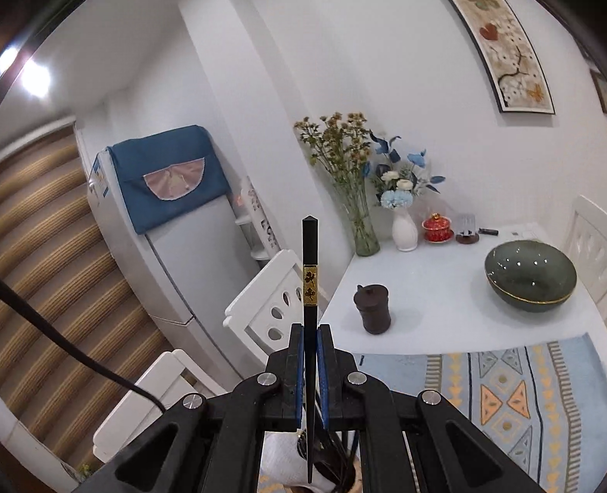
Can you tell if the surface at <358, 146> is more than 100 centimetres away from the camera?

No

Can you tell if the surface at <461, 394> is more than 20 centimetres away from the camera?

Yes

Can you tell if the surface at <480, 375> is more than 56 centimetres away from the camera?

No

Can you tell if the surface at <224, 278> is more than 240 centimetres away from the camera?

No

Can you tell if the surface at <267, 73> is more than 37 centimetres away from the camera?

Yes

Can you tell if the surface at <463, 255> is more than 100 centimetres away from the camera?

No

